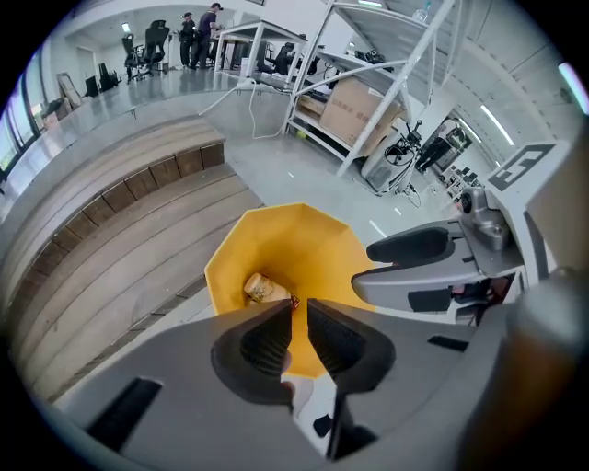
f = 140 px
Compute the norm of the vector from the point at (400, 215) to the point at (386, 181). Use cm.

30.2 cm

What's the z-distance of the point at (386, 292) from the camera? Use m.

0.086 m

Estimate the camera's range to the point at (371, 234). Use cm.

69.5 cm

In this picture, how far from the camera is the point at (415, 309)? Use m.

0.071 m

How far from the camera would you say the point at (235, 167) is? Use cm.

61.3 cm

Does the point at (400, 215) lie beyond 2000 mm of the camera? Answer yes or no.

no

